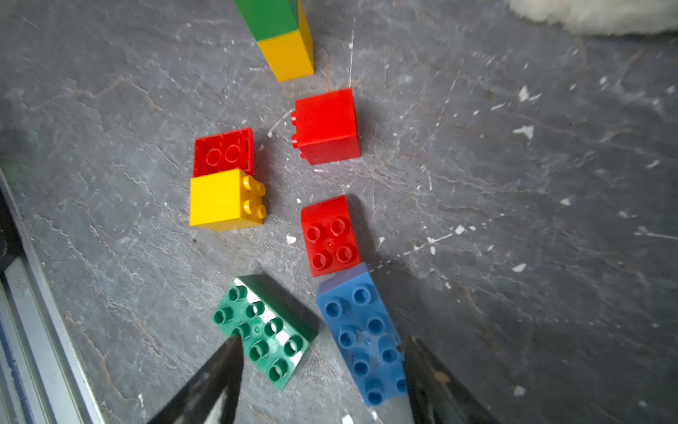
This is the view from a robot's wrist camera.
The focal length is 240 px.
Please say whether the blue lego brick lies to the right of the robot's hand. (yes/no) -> Yes.
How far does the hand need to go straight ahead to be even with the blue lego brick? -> 1.1 in.
